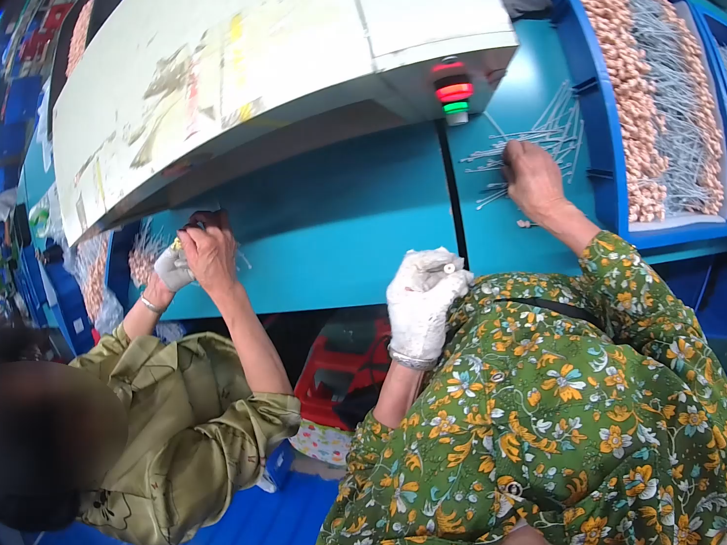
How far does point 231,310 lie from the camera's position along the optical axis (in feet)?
1.424

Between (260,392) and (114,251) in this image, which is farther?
(114,251)

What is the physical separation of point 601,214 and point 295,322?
2.580ft

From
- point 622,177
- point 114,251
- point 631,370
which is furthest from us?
point 114,251

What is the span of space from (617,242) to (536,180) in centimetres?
12.5

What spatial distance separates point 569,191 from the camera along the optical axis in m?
0.367

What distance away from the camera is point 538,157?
31.1 cm

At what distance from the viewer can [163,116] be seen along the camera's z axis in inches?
7.84

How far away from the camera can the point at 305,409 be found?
3.528 ft

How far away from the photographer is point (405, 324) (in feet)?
0.974

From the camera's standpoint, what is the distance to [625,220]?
26.6 cm

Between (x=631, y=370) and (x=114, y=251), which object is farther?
(x=114, y=251)

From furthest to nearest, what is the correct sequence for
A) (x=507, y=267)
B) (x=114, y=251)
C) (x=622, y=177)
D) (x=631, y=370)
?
(x=114, y=251) > (x=507, y=267) > (x=622, y=177) > (x=631, y=370)

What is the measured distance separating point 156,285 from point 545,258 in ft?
2.213

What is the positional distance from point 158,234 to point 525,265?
782 mm

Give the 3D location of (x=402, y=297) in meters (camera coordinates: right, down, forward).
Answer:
(0.040, 0.025, 0.307)

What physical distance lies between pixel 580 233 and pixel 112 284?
993mm

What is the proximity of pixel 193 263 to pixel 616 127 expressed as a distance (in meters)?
0.603

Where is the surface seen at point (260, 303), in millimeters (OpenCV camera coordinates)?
(-207, 61, 582)

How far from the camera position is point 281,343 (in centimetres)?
87.5

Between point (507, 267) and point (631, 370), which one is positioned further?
point (507, 267)

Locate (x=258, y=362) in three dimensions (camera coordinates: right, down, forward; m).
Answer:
(-0.166, 0.139, 0.441)

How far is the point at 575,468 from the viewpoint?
0.123m
